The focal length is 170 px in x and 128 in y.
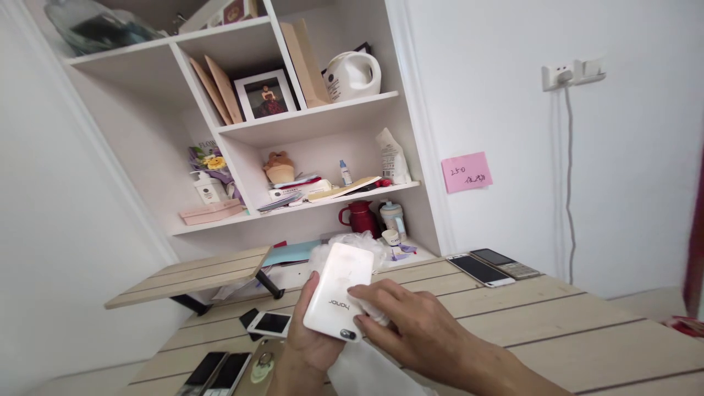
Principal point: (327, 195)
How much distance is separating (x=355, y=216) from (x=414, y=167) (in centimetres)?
40.1

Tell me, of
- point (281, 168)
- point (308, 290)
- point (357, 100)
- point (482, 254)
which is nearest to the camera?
point (308, 290)

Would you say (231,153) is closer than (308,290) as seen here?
No

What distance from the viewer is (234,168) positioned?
0.535m

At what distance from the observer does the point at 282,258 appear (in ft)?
2.753

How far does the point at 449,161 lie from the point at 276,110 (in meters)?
0.587

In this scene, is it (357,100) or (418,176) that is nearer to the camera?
(357,100)

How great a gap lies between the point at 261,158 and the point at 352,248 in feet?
2.298

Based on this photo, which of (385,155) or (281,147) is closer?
(385,155)

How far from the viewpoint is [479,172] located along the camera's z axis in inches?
21.18

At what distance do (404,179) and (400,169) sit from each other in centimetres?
4.6

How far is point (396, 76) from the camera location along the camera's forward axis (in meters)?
0.484

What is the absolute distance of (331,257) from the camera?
29.3 centimetres

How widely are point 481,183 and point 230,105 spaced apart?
844 millimetres

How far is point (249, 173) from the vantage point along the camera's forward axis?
62.7cm

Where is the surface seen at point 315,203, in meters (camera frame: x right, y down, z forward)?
(-0.039, 0.036, 0.568)

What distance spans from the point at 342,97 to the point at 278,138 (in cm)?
38.5

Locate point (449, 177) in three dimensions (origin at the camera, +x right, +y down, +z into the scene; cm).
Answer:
(37.5, -7.1, 53.5)

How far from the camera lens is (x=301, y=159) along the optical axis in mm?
860

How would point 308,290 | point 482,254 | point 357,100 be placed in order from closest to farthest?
point 308,290, point 357,100, point 482,254

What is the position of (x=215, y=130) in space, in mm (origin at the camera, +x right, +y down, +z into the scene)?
(-320, -246, 500)

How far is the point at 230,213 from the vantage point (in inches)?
25.95

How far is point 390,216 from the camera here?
75.1 centimetres
